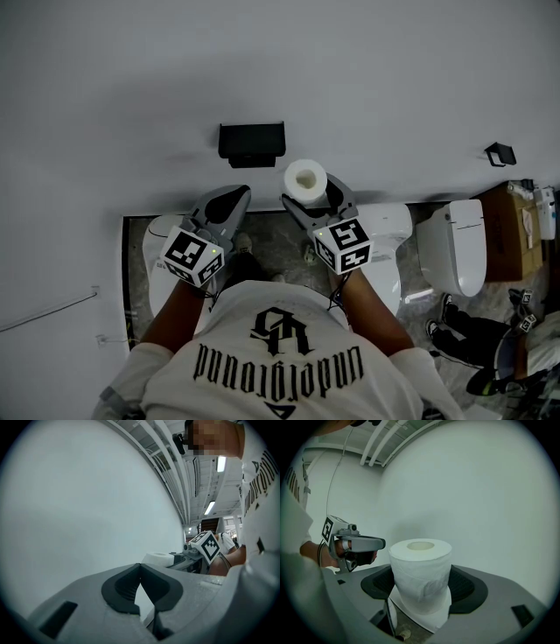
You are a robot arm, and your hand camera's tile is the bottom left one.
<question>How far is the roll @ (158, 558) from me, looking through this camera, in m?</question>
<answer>0.155 m from the camera.</answer>
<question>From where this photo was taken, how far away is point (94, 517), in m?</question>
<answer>That's 0.249 m.</answer>
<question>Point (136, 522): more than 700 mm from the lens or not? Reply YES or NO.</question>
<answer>NO.</answer>
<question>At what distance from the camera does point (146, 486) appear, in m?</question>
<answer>It's 0.635 m away.</answer>
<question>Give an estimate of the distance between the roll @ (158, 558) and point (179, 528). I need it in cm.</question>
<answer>That's roughly 261.4 cm.</answer>
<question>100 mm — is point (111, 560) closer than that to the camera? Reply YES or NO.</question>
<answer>NO.</answer>
